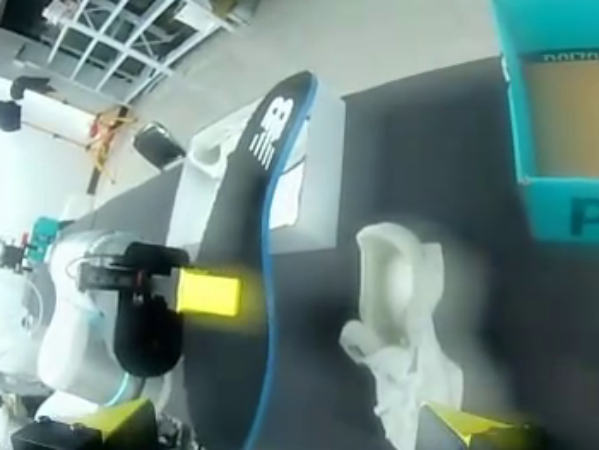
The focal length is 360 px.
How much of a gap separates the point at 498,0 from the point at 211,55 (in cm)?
338.9

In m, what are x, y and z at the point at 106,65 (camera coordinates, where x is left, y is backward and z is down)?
(2.650, -4.233, -2.337)

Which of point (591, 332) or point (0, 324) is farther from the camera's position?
point (0, 324)

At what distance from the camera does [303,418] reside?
0.509 meters

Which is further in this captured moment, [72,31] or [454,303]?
[72,31]

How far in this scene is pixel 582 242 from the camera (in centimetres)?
33.7

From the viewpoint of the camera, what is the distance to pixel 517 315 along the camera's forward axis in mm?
366

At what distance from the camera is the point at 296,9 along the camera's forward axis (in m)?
2.487

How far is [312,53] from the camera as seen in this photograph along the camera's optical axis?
2142 mm

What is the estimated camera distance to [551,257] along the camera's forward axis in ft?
1.178

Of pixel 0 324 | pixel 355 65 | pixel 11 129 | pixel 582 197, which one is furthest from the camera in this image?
pixel 11 129

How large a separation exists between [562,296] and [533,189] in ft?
0.529

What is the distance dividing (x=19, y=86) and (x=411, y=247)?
16.592ft

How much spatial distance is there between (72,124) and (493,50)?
4.693 m

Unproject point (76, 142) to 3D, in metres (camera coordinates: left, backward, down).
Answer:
(2.901, -4.035, -1.178)

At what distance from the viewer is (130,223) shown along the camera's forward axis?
3.947ft

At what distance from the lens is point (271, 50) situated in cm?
249.7

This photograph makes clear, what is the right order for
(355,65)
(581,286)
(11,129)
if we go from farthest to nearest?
(11,129) > (355,65) > (581,286)

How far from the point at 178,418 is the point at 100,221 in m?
1.118

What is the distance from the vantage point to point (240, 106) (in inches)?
97.54

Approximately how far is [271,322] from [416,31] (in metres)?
1.918

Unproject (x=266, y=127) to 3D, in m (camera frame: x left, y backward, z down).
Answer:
(0.021, -0.229, -0.064)
